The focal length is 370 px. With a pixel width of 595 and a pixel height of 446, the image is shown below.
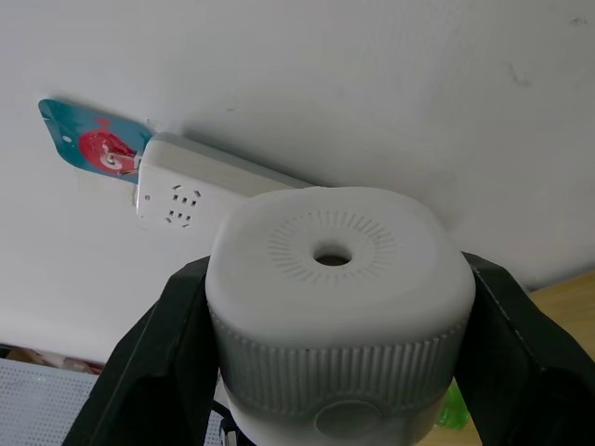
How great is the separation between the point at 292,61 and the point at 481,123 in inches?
4.10

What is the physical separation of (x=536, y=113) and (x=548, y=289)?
0.208m

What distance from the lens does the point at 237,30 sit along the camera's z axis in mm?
169

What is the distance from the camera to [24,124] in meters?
0.245

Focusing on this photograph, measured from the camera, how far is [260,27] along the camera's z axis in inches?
6.55

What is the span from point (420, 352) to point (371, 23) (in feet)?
0.472

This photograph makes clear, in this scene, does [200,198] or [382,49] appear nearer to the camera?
[382,49]

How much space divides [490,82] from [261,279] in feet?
0.528

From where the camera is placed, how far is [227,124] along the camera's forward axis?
223 mm

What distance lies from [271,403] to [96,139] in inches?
9.23

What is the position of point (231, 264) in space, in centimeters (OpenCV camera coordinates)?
(-1.4, 0.8, 7.4)

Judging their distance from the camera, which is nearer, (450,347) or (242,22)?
(450,347)

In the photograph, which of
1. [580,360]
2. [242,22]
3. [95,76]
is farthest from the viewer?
[95,76]

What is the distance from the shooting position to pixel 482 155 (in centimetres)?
21.2

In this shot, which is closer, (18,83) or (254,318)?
(254,318)

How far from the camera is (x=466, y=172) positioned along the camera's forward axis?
0.226 meters

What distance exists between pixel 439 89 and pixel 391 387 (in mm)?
158

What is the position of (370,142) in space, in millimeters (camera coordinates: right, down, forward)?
(43, -48, 218)

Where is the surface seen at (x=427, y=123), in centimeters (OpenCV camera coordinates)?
(7.1, -5.4, 19.8)

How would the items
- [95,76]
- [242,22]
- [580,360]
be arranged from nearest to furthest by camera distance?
1. [580,360]
2. [242,22]
3. [95,76]

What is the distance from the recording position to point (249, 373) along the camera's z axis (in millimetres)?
67

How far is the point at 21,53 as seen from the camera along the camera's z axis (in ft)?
0.649

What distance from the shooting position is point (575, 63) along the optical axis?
0.158 metres
